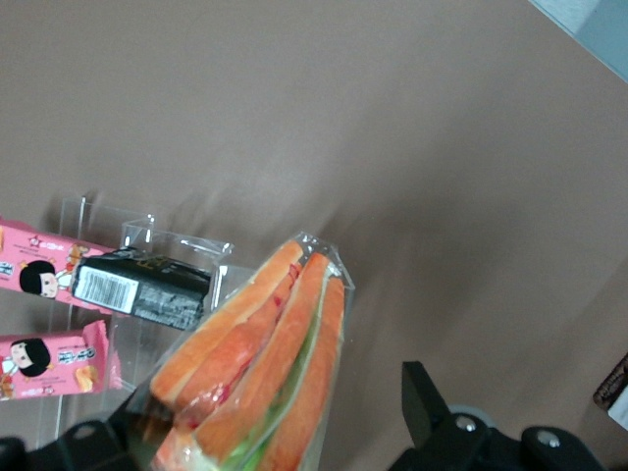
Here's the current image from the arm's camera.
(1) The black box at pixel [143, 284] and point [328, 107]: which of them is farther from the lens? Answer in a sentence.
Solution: Point [328, 107] is further.
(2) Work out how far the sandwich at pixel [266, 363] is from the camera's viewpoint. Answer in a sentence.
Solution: The sandwich at pixel [266, 363] sits about 13 cm away.
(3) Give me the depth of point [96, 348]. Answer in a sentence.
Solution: It's about 31 cm away.
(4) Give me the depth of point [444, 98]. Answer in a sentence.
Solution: Its depth is about 34 cm.
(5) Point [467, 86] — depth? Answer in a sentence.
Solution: That's 34 cm.
